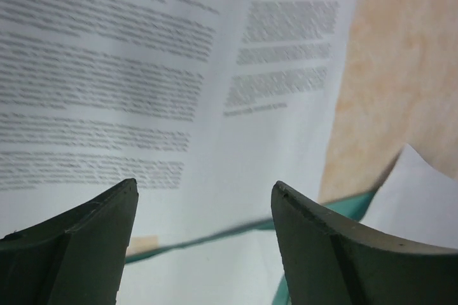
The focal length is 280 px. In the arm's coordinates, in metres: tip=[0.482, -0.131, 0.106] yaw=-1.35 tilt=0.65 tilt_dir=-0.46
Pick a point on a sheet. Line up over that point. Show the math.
Sheet: pixel (170, 92)
Spot straight below the gripper: (156, 141)
Gap right in the picture: about 0.013 m
Gap up in the picture: about 0.038 m
Picture right, in the arm's axes = (cos(yaw), sin(yaw)) = (cos(-1.35), sin(-1.35)) = (0.219, -0.976)
Picture up, in the arm's axes = (-sin(yaw), cos(yaw)) = (0.976, 0.219)
Move = gap right * picture right + gap up * picture up = 0.013 * (0.219, -0.976) + 0.038 * (0.976, 0.219) = (0.040, -0.004) m
New position = tip + move = (0.482, -0.131) + (0.040, -0.004) = (0.522, -0.135) m
Length of the move = sqrt(0.040^2 + (-0.004)^2) = 0.040 m
Lined up already (within 0.02 m)? 0.040 >= 0.02, so no
